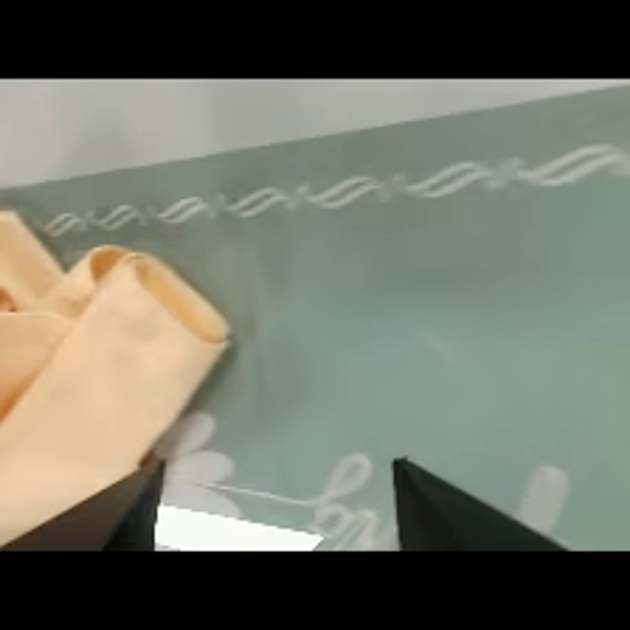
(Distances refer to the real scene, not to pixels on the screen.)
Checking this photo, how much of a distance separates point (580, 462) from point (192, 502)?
0.546 feet

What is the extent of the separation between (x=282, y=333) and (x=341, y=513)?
0.242 ft

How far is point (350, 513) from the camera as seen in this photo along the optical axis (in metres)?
0.248

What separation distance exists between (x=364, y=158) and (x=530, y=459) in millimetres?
111

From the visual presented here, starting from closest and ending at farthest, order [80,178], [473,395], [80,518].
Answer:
1. [80,518]
2. [473,395]
3. [80,178]

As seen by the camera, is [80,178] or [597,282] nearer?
[597,282]

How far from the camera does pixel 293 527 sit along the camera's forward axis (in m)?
0.265

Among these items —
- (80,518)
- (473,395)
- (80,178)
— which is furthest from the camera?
(80,178)

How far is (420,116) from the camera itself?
0.657 ft

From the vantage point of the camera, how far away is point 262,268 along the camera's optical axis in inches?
9.57

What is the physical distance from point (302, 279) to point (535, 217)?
0.268ft

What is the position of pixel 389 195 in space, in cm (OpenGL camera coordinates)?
(3.8, 5.1, -21.1)

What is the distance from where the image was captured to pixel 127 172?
26.6 cm

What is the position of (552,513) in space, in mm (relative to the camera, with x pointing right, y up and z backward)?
(88, -52, -204)

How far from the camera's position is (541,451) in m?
0.203

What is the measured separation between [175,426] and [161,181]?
10.6cm

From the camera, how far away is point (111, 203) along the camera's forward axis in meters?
0.276

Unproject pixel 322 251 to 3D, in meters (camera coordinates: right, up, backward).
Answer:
(0.017, 0.035, -0.228)

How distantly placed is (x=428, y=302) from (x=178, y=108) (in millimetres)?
120

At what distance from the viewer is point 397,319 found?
21.9 centimetres

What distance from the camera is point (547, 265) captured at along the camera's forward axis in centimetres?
19.1

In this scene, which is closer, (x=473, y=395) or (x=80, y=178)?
(x=473, y=395)
